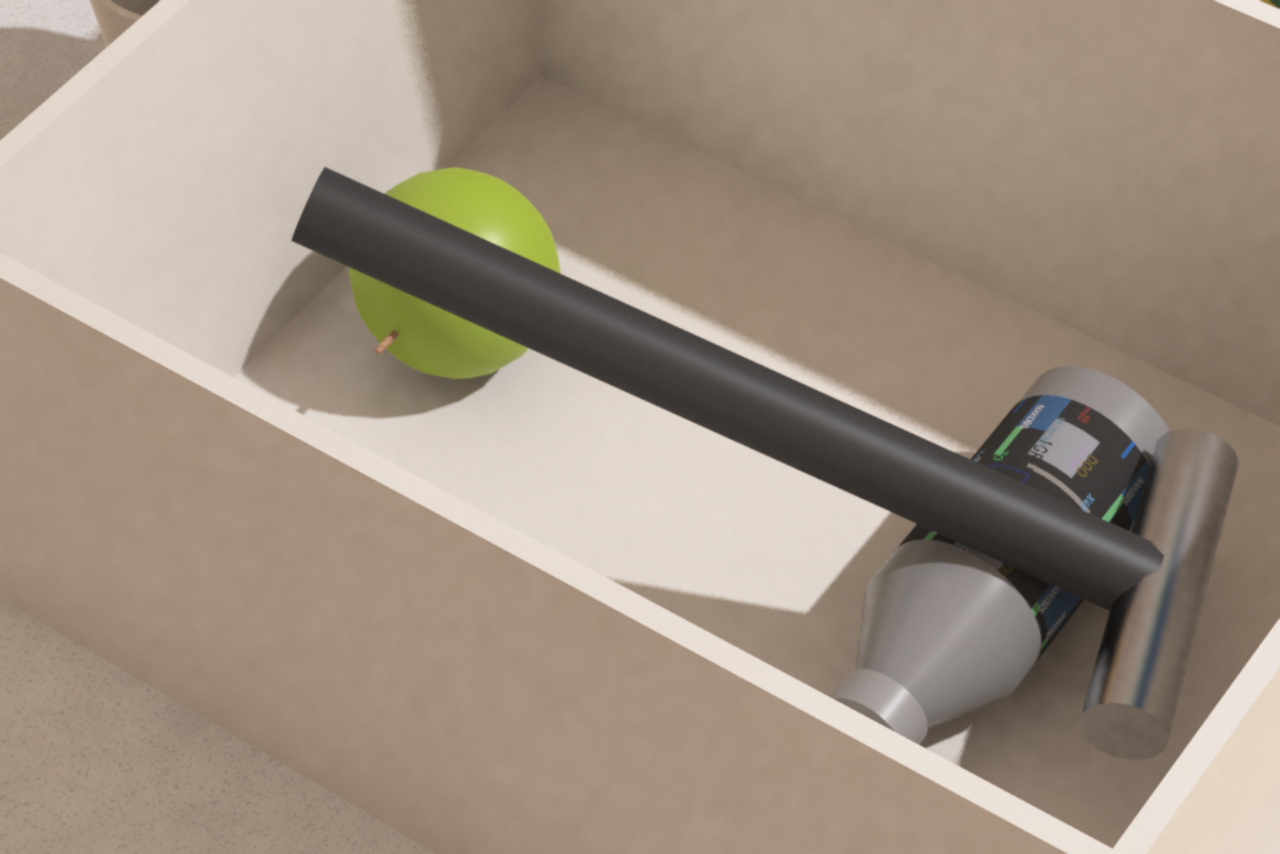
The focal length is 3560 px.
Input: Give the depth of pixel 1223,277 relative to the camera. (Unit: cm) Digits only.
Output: 115.2
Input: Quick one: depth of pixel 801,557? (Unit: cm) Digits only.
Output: 114.9
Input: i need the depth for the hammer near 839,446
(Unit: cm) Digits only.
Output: 106.1
